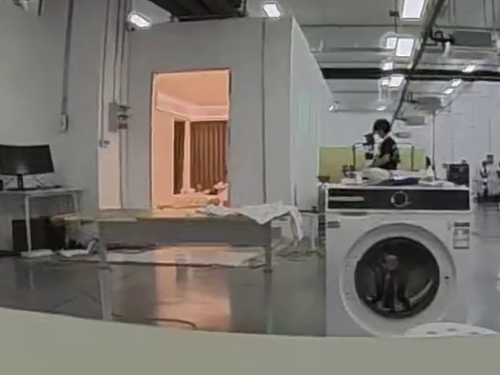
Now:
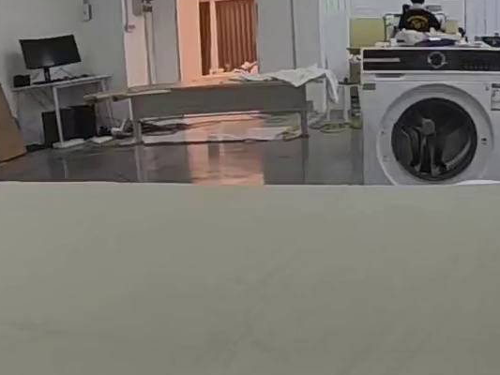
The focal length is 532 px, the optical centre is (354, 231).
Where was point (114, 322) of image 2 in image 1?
out of view
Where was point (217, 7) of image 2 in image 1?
[191, 127]
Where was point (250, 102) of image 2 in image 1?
[217, 235]
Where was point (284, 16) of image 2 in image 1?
[256, 139]
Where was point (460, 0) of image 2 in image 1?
[428, 127]
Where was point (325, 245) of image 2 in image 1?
out of view
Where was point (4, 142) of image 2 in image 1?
out of view
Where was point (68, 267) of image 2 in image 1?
out of view
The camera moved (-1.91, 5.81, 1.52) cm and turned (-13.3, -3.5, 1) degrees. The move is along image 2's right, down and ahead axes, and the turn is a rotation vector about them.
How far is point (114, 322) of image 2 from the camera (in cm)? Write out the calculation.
In image 1: out of view, so can't triangulate
Depth ≈ 49.9 cm
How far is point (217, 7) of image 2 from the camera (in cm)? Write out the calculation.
In image 1: (191, 127)
Lens distortion: too large to triangulate
Depth ≈ 677.9 cm
